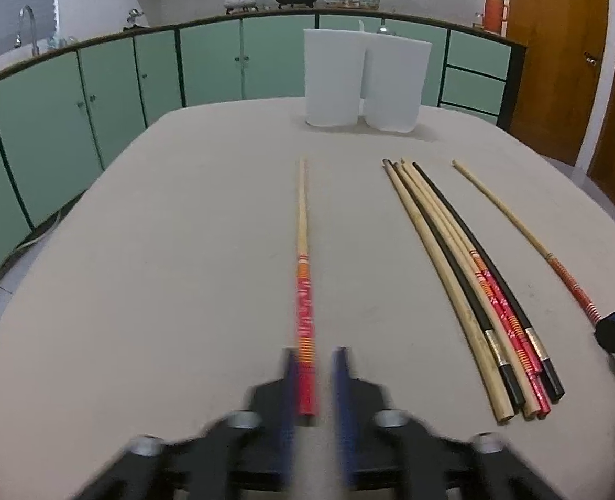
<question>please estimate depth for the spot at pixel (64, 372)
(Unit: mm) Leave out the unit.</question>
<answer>114</answer>
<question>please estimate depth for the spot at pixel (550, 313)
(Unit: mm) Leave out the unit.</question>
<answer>146</answer>
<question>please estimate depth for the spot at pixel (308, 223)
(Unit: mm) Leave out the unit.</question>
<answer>207</answer>
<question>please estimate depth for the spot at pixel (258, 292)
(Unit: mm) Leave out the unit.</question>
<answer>159</answer>
